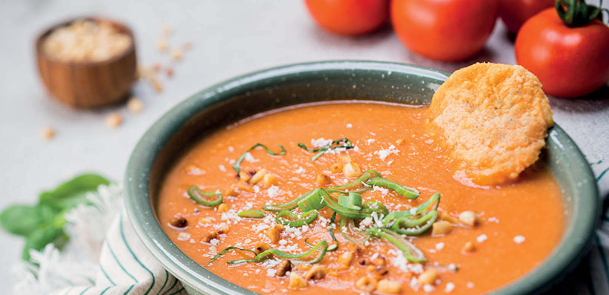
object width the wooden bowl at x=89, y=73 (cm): 6.1
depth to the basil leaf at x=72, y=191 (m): 0.534
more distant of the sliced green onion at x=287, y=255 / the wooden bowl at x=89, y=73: wooden bowl
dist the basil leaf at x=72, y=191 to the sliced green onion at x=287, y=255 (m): 0.202
